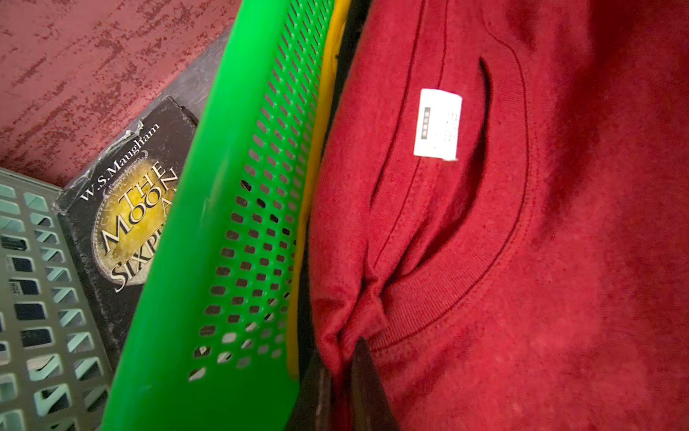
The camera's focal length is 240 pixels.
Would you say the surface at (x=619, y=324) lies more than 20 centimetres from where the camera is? no
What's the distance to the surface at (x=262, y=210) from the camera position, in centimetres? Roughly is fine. I'd say 12 centimetres.
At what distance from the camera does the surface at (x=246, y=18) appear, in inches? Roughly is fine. Estimated at 4 inches.
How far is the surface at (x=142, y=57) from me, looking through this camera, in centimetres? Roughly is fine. 27 centimetres, roughly.
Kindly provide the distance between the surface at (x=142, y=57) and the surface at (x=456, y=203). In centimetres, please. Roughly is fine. 36 centimetres
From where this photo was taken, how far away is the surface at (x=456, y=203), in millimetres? Depth: 113 millimetres.
